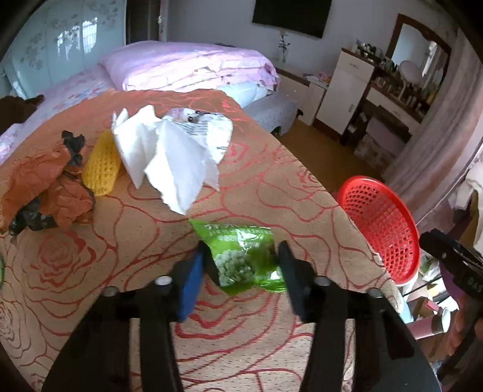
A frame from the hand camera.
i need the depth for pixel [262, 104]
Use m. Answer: 0.975 m
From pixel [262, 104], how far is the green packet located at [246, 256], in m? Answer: 1.056 m
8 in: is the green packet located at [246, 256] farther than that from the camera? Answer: no
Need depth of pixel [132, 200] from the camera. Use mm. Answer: 140 mm
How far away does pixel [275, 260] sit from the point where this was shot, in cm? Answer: 11.4 cm
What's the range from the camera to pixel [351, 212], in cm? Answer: 35.1 cm
